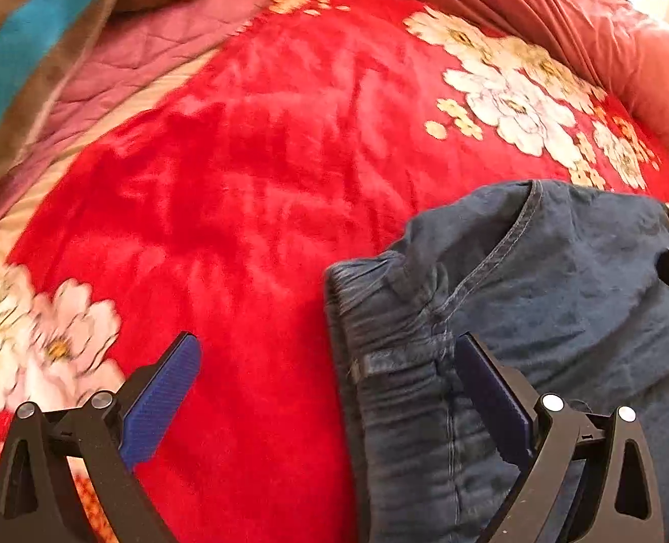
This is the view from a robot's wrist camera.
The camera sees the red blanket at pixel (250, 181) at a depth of 0.169 m.
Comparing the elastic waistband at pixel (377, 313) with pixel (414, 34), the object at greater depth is pixel (414, 34).
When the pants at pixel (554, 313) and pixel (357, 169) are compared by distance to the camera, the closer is the pants at pixel (554, 313).
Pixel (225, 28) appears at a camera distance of 0.273 m.
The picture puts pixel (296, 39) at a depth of 0.256 m.
